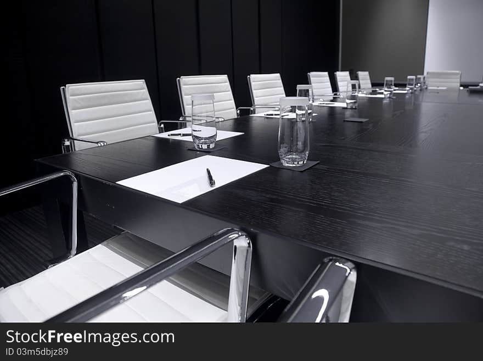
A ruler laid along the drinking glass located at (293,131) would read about 6in.
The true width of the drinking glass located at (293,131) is 3in.
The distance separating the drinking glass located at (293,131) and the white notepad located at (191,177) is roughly 10in.
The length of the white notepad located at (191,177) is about 14in.
